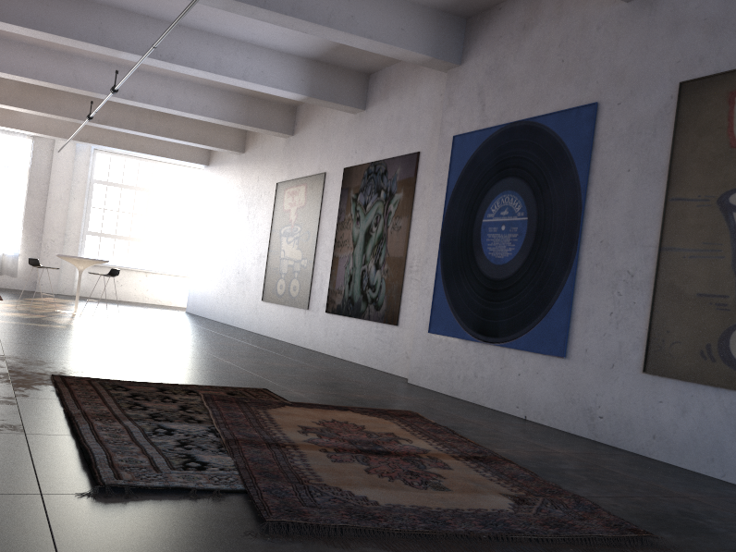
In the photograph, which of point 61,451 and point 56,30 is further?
point 56,30

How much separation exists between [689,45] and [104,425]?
4.70m

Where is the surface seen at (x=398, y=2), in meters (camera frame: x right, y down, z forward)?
(0.32, -2.81, 8.50)

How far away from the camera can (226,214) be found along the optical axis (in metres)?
17.4

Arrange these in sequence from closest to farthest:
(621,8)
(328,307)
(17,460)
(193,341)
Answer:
(17,460) → (621,8) → (193,341) → (328,307)

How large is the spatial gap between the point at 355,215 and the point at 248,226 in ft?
16.4

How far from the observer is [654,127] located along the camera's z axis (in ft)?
20.0

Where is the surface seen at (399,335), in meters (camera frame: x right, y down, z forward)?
(0.38, 0.71, 9.76)

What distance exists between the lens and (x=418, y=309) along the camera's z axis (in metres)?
8.98

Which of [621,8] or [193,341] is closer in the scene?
[621,8]

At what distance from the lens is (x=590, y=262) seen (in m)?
6.53

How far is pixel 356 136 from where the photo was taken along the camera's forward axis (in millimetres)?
11700

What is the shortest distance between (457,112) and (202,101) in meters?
6.07

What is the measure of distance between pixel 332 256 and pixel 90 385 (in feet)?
20.9

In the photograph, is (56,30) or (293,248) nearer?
(56,30)

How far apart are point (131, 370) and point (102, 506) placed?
4222mm

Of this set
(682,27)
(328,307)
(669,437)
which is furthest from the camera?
(328,307)

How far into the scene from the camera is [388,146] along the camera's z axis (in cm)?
1070

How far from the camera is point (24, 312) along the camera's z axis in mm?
12410

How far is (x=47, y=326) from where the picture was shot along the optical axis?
10.4 m

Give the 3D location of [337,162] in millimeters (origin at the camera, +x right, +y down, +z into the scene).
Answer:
(-444, -1681, 12205)

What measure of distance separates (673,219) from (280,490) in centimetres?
373

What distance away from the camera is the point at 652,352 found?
228 inches
